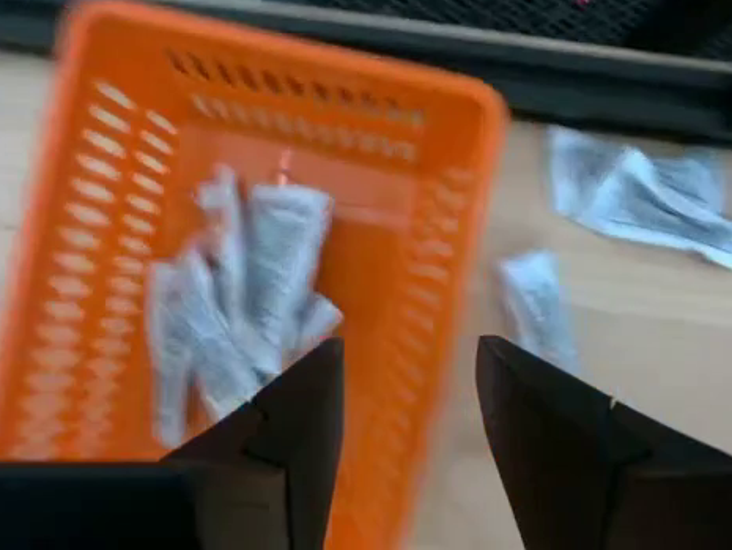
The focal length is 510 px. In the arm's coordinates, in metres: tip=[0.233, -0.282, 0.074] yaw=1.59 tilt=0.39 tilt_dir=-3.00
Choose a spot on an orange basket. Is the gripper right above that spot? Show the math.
Orange basket: at (361, 267)
Spot straight below the gripper: (401, 333)
Error right in the image ≈ -0.013 m
Error up in the image ≈ 0.021 m
Image right, in the arm's axes = (cos(yaw), sin(yaw)) = (cos(1.59), sin(1.59)) = (-0.019, 1.000)
Image up, in the arm's axes = (-sin(yaw), cos(yaw)) = (-1.000, -0.019)
Move = error right * image right + error up * image up = -0.013 * (-0.019, 1.000) + 0.021 * (-1.000, -0.019) = (-0.021, -0.013) m
New position = tip + move = (0.233, -0.282) + (-0.021, -0.013) = (0.212, -0.295) m
Distance to move = sqrt((-0.021)^2 + (-0.013)^2) = 0.025 m
Lined up (within 0.02 m)? 0.025 >= 0.02, so no
